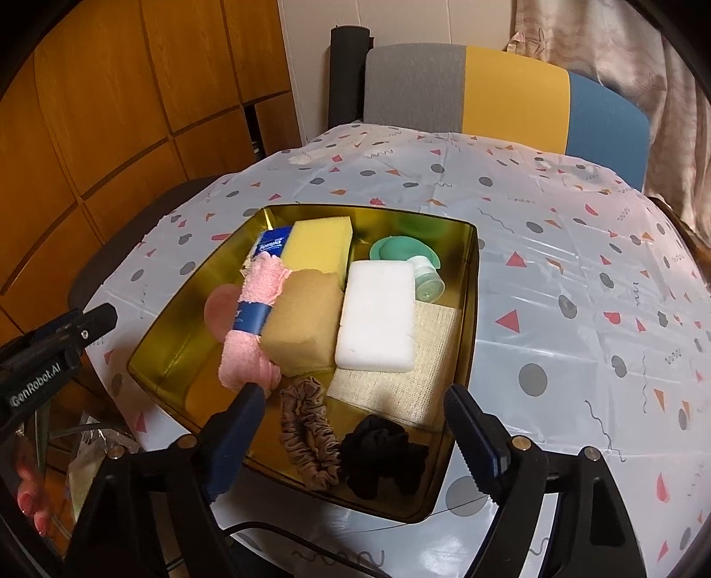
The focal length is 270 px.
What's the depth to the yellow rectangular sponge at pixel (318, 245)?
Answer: Around 11.1 inches
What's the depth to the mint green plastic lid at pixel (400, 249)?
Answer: Around 10.4 inches
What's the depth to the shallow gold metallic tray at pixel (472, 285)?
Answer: Around 8.6 inches
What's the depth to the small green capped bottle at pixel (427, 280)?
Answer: Around 9.4 inches
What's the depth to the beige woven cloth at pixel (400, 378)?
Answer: Around 7.8 inches
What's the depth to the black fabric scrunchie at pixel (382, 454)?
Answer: Around 5.7 inches
